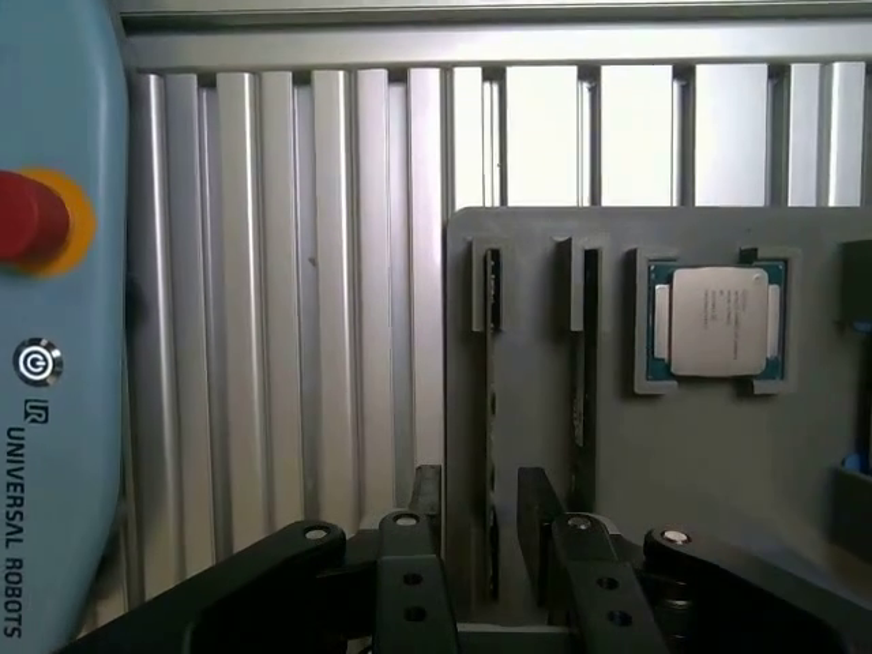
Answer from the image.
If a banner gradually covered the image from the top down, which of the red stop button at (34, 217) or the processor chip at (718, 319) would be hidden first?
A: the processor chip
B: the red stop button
B
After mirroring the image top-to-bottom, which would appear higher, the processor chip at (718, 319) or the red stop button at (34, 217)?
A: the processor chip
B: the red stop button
A
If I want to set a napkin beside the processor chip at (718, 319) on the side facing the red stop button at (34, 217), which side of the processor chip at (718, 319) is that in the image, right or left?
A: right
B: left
B
